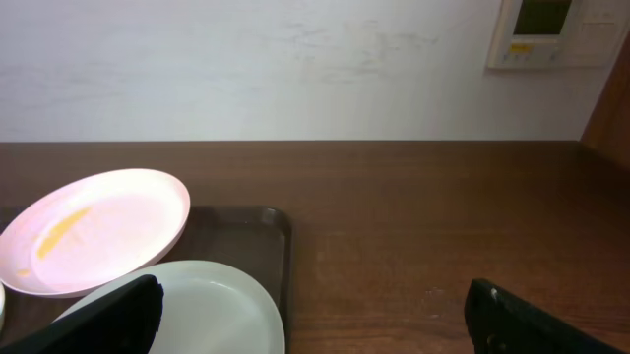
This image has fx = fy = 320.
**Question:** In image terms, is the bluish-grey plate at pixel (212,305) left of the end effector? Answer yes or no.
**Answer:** yes

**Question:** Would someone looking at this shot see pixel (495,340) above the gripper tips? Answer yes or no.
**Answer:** no

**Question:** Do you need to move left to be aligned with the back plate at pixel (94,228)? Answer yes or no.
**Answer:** yes

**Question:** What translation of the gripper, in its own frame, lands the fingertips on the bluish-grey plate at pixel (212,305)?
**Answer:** 9.0 cm left, 15.2 cm down, 13.7 cm forward

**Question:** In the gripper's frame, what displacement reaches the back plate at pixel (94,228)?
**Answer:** 25.9 cm left, 14.0 cm down, 24.0 cm forward

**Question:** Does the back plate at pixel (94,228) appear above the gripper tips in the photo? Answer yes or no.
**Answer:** yes

